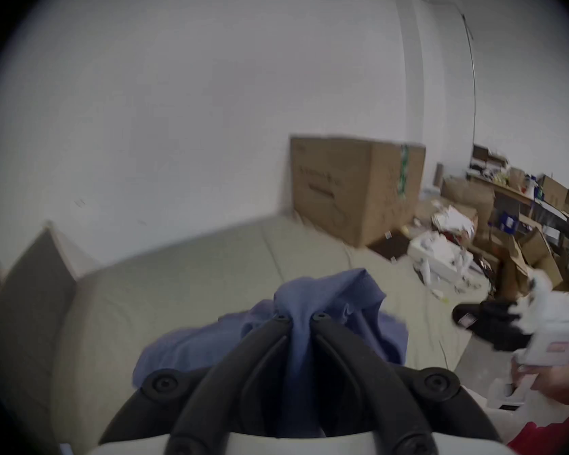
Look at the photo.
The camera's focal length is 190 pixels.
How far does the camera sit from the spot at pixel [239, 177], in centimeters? About 103.8 cm.
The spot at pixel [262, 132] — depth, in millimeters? About 992 mm.
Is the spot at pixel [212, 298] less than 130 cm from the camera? Yep.
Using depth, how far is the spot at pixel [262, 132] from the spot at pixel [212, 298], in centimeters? About 86.7 cm.
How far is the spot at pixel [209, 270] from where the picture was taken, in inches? About 29.4 in.
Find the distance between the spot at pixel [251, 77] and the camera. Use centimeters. About 81.5 cm.
